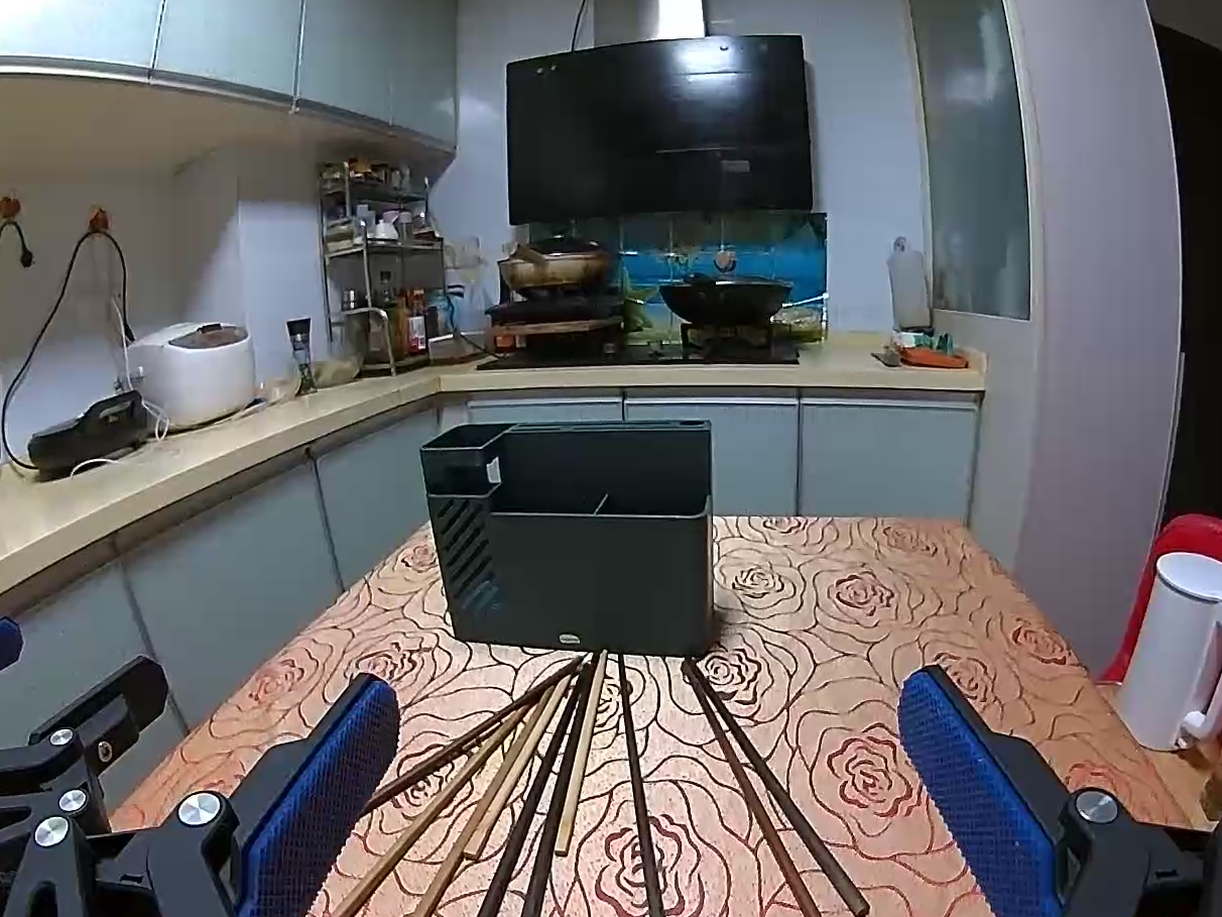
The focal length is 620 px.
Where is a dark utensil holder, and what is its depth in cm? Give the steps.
Pixel: (573, 534)
Opposite edges: (565, 424), (568, 647)
Size in the image = √((568 - 565)² + (647 - 424)²) = 223 px
Real size ≈ 16.9 cm
Distance from the camera = focal length · real size / size in the image = 620 · 16.9 / 223 = 47.0 cm
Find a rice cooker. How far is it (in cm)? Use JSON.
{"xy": [198, 374], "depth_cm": 95.9}
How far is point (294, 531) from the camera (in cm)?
91.4
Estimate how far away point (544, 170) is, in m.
1.546
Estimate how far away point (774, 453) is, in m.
1.256
